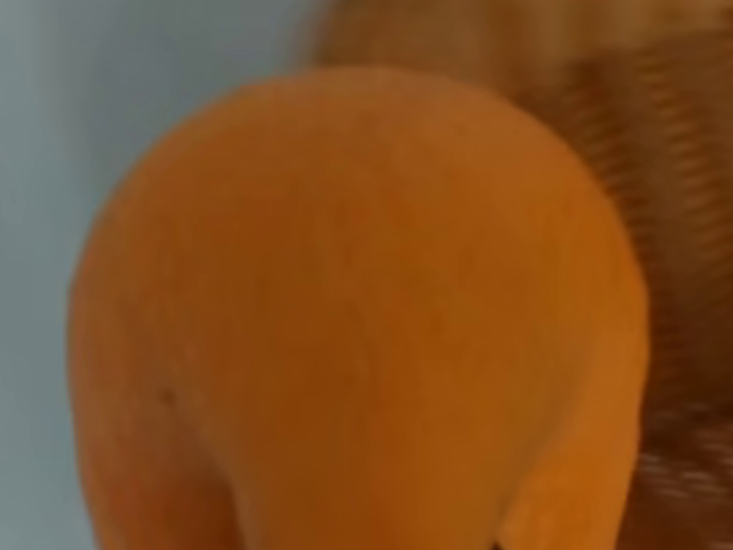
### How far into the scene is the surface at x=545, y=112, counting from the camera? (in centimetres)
It's roughly 33.0 cm from the lens.

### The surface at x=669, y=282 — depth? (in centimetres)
Approximately 34.2 cm.

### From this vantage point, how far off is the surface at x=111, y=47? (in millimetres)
Maybe 331 mm.

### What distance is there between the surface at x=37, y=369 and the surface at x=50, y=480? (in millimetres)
Close to 35 mm.

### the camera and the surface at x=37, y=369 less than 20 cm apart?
No

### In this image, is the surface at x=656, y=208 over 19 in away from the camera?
No

